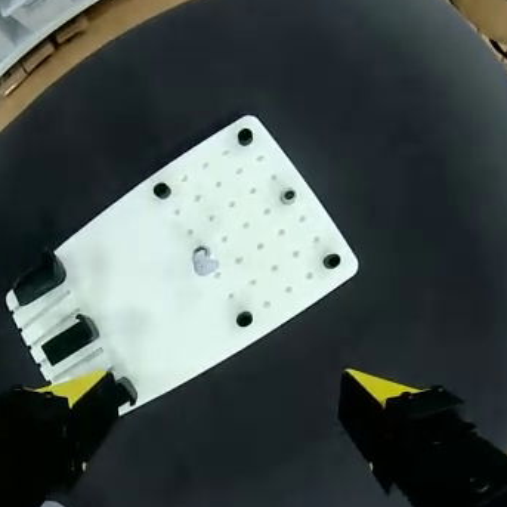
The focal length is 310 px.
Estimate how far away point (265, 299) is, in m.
0.240
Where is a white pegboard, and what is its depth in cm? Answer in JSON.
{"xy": [163, 306], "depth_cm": 24.5}
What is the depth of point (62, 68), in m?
1.063
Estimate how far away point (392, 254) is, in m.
0.242
